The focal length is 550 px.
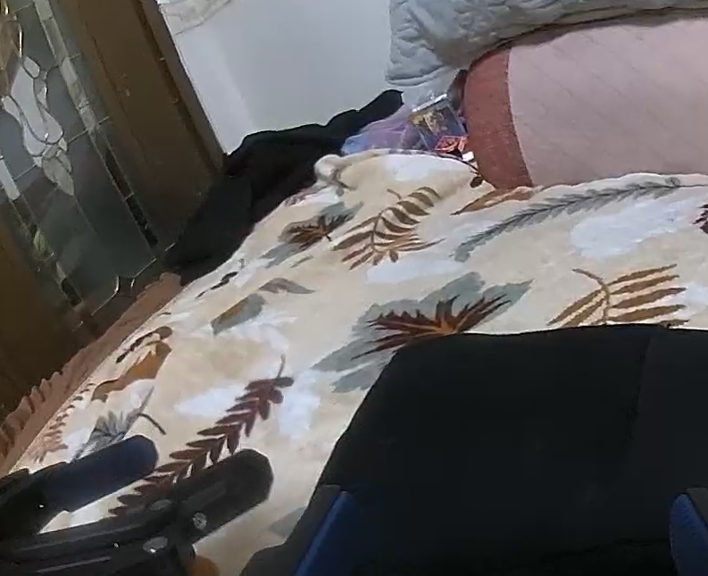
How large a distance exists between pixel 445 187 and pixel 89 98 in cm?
95.7

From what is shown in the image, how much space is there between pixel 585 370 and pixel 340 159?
2.140ft

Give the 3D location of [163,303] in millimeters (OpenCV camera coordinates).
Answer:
(-300, 16, 827)

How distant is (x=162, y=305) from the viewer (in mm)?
822

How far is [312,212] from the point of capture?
79.4 cm

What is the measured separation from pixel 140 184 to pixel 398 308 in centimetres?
102.6

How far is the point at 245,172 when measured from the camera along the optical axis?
927mm

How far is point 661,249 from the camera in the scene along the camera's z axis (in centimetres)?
37.2

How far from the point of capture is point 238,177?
0.931 metres

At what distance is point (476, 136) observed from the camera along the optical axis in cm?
68.6

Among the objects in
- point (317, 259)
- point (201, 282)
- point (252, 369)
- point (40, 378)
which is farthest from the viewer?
point (40, 378)

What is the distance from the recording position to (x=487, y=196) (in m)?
0.644

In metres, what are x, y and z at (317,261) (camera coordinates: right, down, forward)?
(-0.041, -0.029, 0.604)

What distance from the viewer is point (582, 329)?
0.253 metres

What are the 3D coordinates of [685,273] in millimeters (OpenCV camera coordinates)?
(229, -15, 335)

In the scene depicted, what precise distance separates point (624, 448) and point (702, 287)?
0.185m

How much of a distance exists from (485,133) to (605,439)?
1.767 feet

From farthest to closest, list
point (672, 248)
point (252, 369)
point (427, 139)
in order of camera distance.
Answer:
point (427, 139)
point (252, 369)
point (672, 248)

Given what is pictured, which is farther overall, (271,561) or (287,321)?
(287,321)

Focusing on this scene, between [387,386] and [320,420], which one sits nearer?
[387,386]

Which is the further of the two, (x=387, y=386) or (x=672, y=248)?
(x=672, y=248)

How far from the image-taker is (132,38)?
1206 mm

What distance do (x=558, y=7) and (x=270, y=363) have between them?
0.482m
